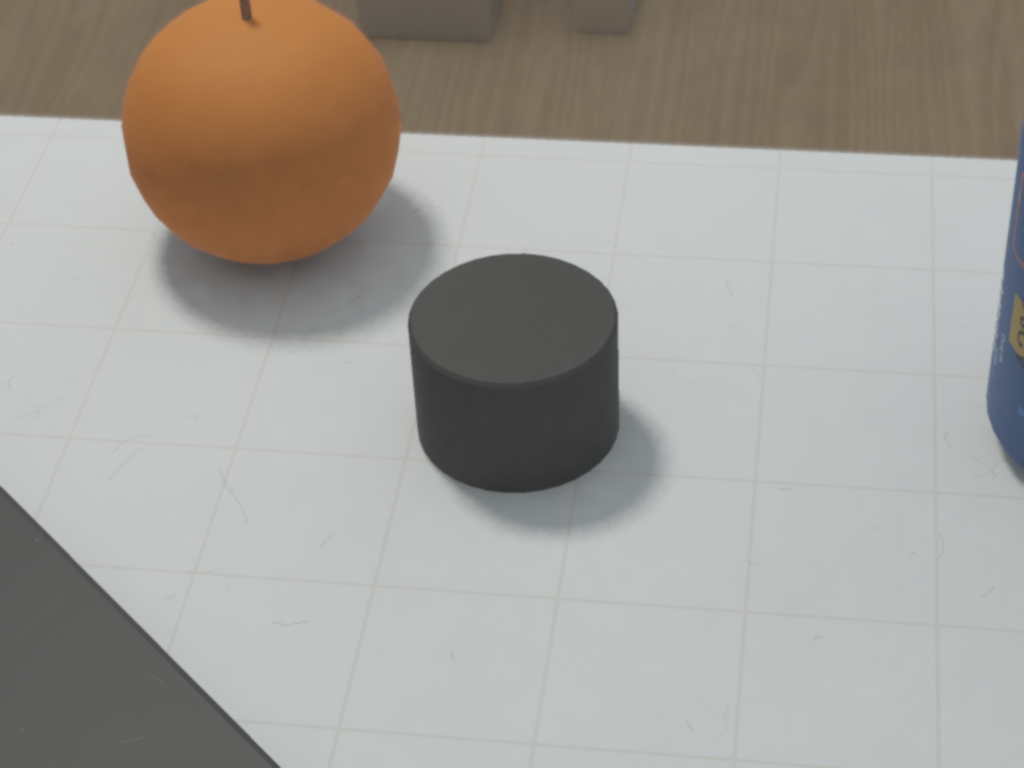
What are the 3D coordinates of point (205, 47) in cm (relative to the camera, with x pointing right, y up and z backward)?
(-7.0, 7.7, -50.8)

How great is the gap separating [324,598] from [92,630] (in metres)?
0.049

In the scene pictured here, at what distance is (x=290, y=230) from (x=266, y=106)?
31 mm

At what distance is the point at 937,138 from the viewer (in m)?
1.904

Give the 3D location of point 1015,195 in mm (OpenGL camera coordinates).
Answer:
(102, 38, -447)

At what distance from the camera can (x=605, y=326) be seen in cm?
47.1

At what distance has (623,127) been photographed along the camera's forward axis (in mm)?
1936

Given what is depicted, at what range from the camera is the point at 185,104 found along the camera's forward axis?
504 millimetres

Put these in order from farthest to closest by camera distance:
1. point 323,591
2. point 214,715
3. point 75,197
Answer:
point 75,197
point 323,591
point 214,715

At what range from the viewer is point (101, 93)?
79.15 inches

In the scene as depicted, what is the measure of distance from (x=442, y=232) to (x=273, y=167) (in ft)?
0.199

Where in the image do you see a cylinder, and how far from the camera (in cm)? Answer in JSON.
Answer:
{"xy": [515, 372], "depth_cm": 46.1}

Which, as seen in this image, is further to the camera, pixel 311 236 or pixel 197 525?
pixel 311 236

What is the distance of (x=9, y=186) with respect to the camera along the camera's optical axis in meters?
0.573

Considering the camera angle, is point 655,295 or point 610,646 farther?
point 655,295

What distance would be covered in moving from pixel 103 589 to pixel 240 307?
10.4 centimetres

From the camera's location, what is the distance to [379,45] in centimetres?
205.2

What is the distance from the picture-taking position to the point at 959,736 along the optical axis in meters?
0.424
